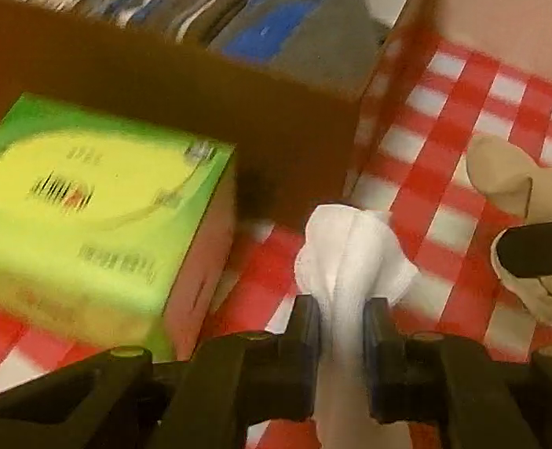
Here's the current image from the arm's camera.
Query: Give the 3D distance separating the spot at pixel (332, 123) and the spot at pixel (112, 301). Round it.
Result: Approx. 5 in.
Query: Please tell me the depth of the spot at pixel (347, 3) as seen from the camera. Round it.
Result: Approx. 17 in.
Query: Check if the spot at pixel (463, 181) is closer to camera than the spot at pixel (332, 123).
Result: Nope.
Query: Pick the nearer of the spot at pixel (239, 42) and the spot at pixel (112, 301).
Result: The spot at pixel (112, 301).
Query: dist the spot at pixel (121, 259) to the spot at pixel (347, 3)? Round it.
Result: Approx. 12 in.
Query: quick q: the spot at pixel (370, 20) under 40 in from the cam?
Result: Yep.
Query: How far does the spot at pixel (121, 259) lie from the point of view of this shot? Round it.
Result: Approx. 9 in.
Query: Could you work out the distance between the spot at pixel (239, 42) and the spot at pixel (463, 181)? Round it.
Result: Approx. 7 in.
